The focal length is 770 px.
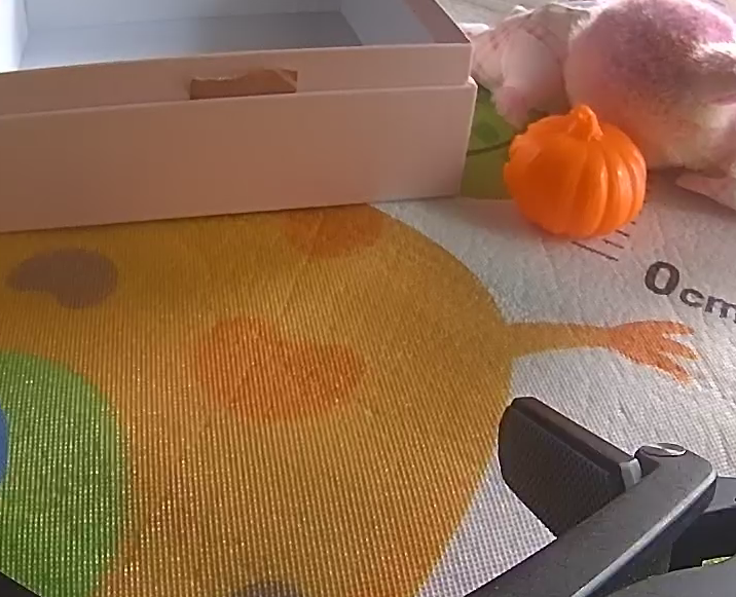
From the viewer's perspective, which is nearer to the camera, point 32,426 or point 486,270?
point 32,426

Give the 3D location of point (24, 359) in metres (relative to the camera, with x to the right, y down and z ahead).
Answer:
(-0.111, 0.022, 0.234)

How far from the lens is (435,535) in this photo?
0.203 metres

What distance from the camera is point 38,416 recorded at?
21.8 centimetres

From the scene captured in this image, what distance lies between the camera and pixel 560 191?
0.950ft

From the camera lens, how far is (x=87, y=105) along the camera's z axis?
251 mm

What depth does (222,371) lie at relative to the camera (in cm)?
24.0

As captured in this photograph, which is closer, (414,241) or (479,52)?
(414,241)

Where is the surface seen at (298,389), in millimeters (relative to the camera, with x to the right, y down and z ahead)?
(-21, 28, 238)

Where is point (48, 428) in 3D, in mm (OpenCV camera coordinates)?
(-94, 41, 215)

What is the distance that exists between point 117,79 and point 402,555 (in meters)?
0.180

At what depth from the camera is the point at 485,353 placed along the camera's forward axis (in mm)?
255

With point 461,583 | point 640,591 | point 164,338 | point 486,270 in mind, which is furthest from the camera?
point 486,270

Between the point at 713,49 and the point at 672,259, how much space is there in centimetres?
8.6

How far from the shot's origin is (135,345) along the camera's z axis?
0.244 m

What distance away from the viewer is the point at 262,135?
27.5cm

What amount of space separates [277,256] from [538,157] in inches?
4.28

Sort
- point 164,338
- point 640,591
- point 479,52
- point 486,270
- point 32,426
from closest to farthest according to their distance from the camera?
point 640,591
point 32,426
point 164,338
point 486,270
point 479,52

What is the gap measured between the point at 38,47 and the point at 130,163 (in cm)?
18.3

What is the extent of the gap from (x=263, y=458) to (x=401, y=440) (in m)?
0.041

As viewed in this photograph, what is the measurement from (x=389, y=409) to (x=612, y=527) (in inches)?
6.01

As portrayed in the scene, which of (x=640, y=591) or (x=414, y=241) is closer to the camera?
(x=640, y=591)

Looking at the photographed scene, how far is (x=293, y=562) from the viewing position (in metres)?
0.193
